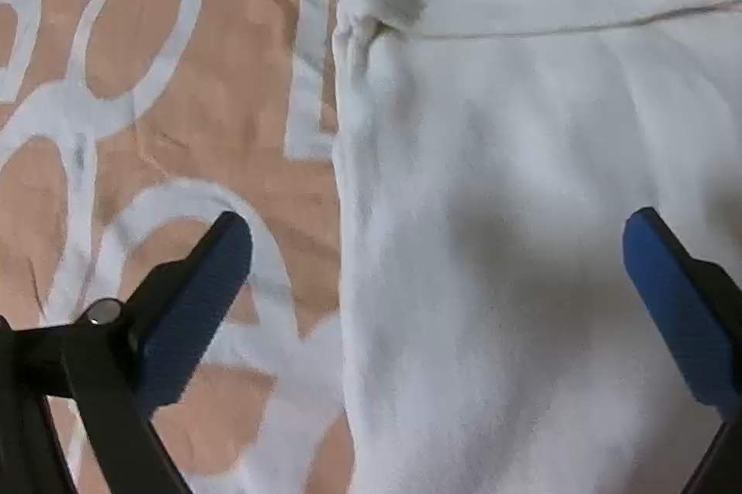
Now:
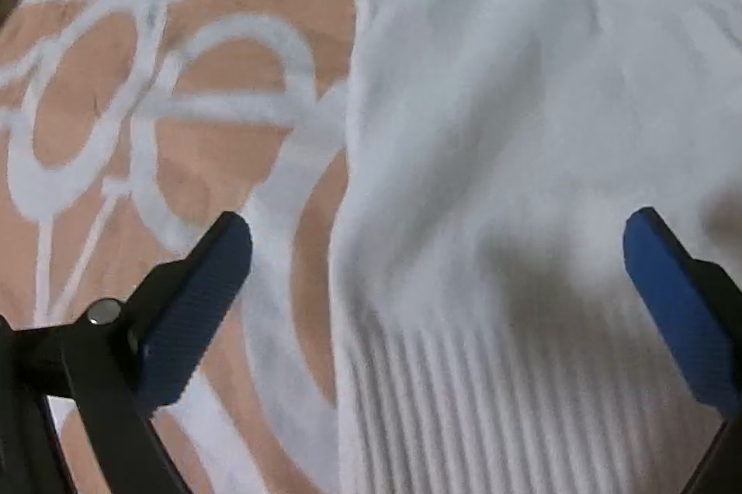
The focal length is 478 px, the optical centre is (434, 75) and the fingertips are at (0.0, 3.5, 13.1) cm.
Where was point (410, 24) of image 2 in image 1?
[417, 244]
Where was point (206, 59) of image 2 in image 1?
[153, 246]
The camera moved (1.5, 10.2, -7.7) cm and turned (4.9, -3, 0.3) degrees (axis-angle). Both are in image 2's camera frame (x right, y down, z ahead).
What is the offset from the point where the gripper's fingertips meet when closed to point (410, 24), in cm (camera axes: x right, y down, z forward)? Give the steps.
In image 1: (417, 244)
Lens distortion: small
Corrected for the turn = (417, 244) rotated by (-4.9, 3, -0.3) degrees = (443, 291)
Disparity in y = 291 − 24 = 267 px
Pixels from centre = 291 − 75 = 216 px
Depth = (focal length × move down − pixels from centre × move ahead) ÷ disparity = (478 × 10.2 − 216 × (-7.7)) ÷ 267 = (4875.6 − (-1663.2)) ÷ 267 = 6538.8 ÷ 267 = 24.5 cm
Right of the camera = (x − centre x) × depth ÷ focal length = (410 − 434) × 24.5 ÷ 478 = -1.2 cm
Down from the camera = (y − centre y) × depth ÷ focal length = (24 − 75) × 24.5 ÷ 478 = -2.6 cm
Offset = (right, down, depth) − fingertips = (-1.2, -2.6, 24.5) − (0.0, 3.5, 13.1) = (-1.2, -6.1, 11.4) cm
If I closed now, would that point be between the fingertips? no
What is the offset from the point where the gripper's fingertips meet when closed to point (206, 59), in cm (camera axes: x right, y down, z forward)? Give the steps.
In image 1: (153, 246)
Lens distortion: too large to triangulate
Depth by eye ≈ 25.2 cm
Right of the camera ≈ -13.1 cm
Down from the camera ≈ -0.9 cm
Offset = (right, down, depth) − fingertips = (-13.1, -0.9, 25.2) − (0.0, 3.5, 13.1) = (-13.1, -4.4, 12.1) cm
If I closed now, would that point be between the fingertips? no
